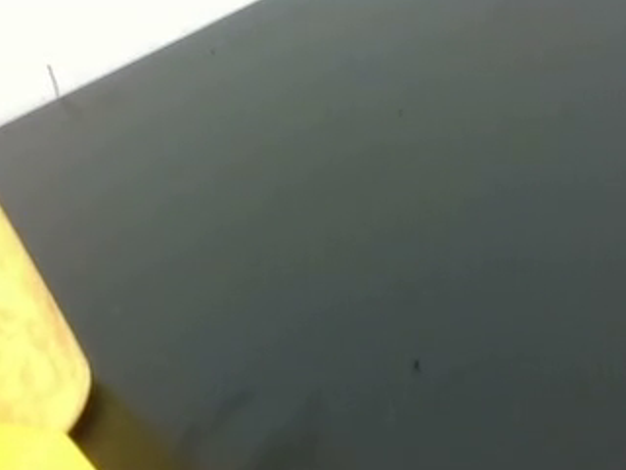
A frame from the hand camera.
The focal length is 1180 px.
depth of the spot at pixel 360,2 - 45.8 cm
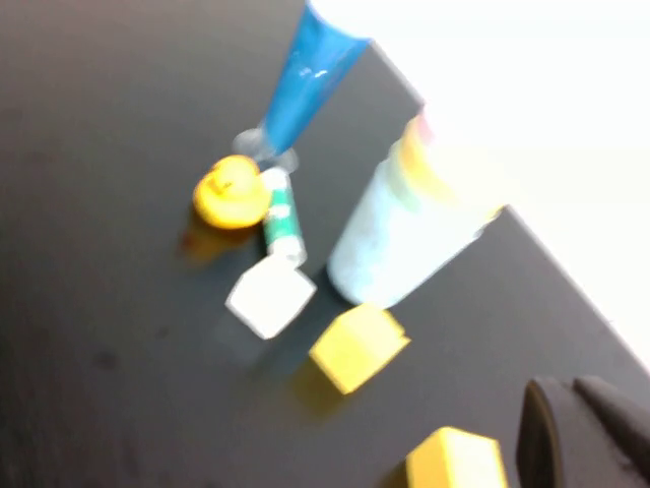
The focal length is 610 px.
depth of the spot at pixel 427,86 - 73.1 cm
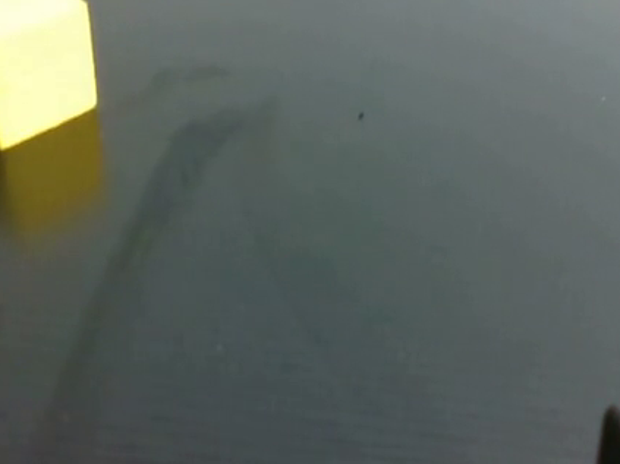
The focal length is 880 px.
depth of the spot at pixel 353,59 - 28.6 cm
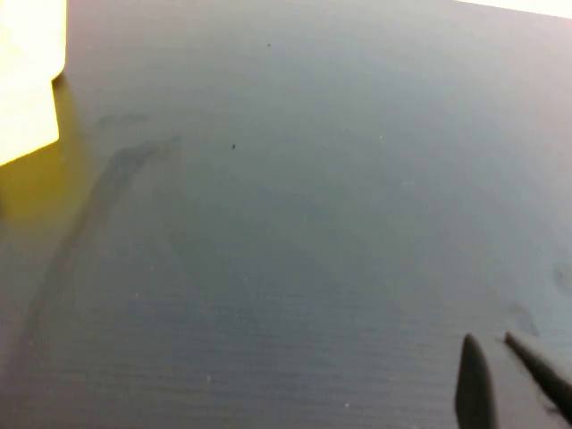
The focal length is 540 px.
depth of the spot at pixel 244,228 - 21.7 cm
